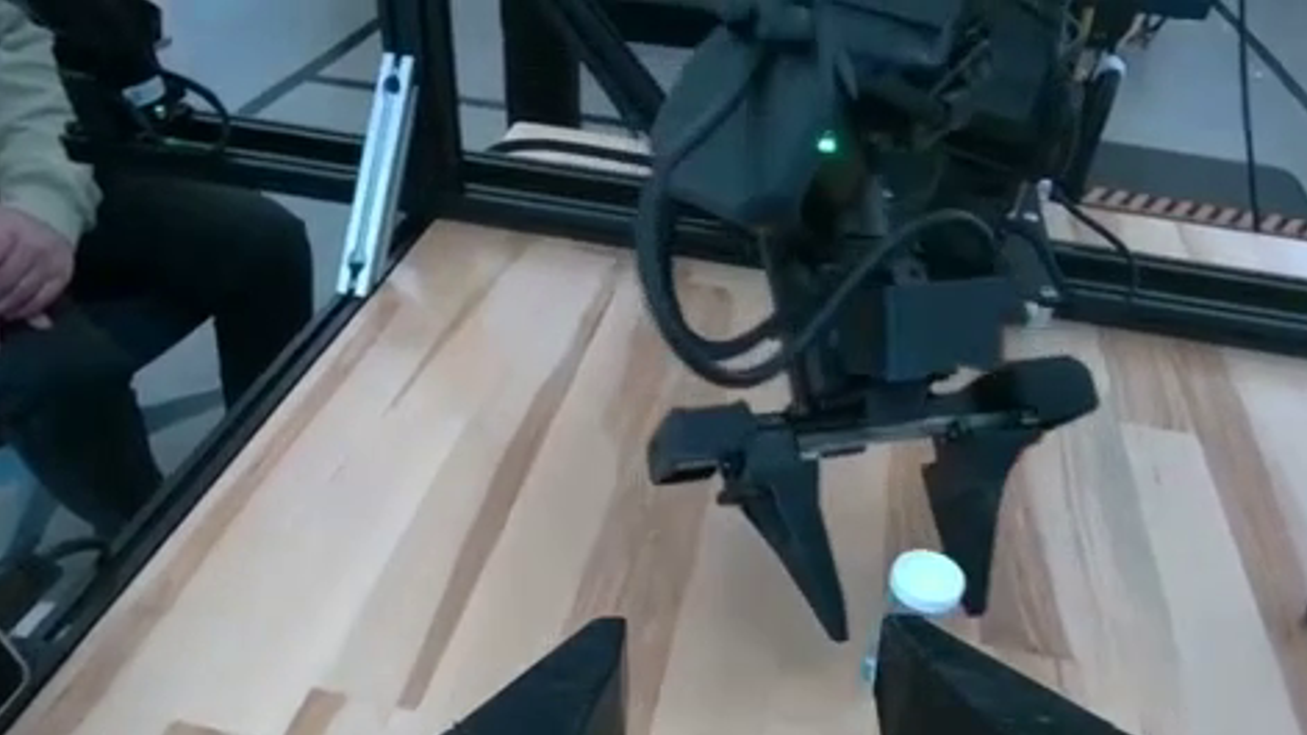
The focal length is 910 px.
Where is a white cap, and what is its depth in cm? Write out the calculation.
Position in the image: (928, 581)
Edges: (889, 582), (964, 582)
Apparent span = 964 - 889 = 75 px
Real span ~ 2.9 cm
Depth = focal length * real span / apparent span = 910 * 2.9 / 75 = 35.2 cm
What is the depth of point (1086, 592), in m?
0.419
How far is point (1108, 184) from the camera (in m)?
2.692
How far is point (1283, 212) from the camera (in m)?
2.634
